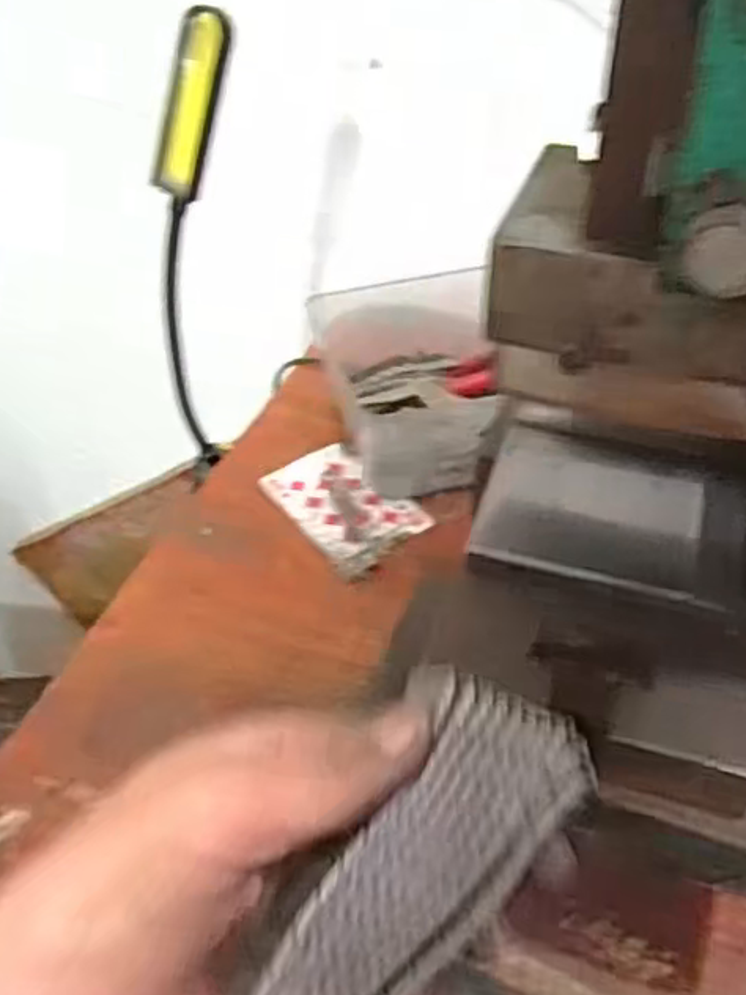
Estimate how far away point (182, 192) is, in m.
0.466
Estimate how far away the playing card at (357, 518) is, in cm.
52.3
